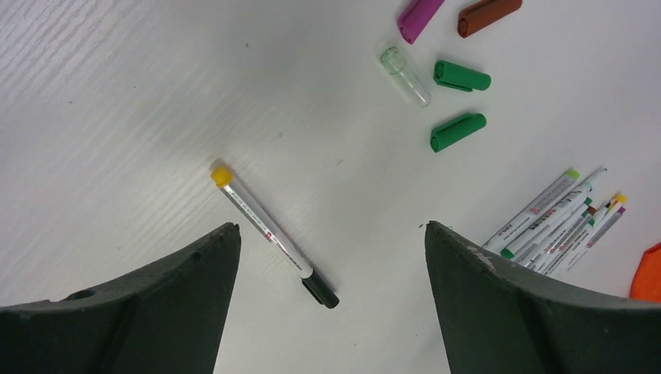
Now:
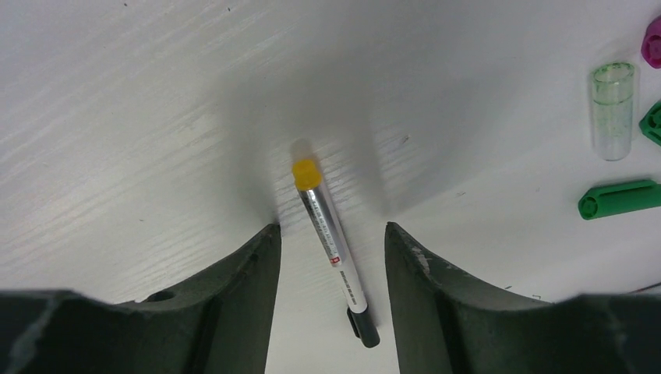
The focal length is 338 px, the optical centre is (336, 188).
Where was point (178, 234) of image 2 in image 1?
[147, 249]
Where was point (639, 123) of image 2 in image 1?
[432, 79]
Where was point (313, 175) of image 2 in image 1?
[226, 175]
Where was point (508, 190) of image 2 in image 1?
[371, 148]
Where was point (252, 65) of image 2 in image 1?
[160, 114]
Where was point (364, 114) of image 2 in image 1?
[245, 125]
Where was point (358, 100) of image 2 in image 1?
[237, 117]
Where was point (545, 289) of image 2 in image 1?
[448, 218]
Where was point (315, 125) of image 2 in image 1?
[215, 141]
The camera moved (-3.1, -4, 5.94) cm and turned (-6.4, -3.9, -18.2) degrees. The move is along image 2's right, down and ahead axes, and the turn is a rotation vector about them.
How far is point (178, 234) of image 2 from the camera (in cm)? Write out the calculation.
In image 1: (147, 249)
Lens distortion: small
Without the rotation = (147, 249) rotated by (6.4, 3.9, 18.2) degrees = (173, 154)
Disparity in y = 154 - 234 = -80 px
Pixels from centre = 154 - 188 = -34 px
Depth = (focal length * move down - pixels from centre * move ahead) / disparity = (338 * (-4) - (-34) * 5.94) / (-80) = (-1352 - (-201.96)) / (-80) = -1150.04 / (-80) = 14.4 cm
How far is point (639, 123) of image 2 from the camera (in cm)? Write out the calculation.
In image 1: (432, 79)
Lens distortion: small
Without the rotation = (432, 79) rotated by (6.4, 3.9, 18.2) degrees = (499, 75)
Disparity in x = 499 - 639 = -140 px
Pixels from centre = 499 - 336 = 163 px
Depth = (focal length * move right - pixels from centre * move ahead) / disparity = (338 * (-3.1) - 163 * 5.94) / (-140) = (-1047.8 - 968.22) / (-140) = -2016.02 / (-140) = 14.4 cm
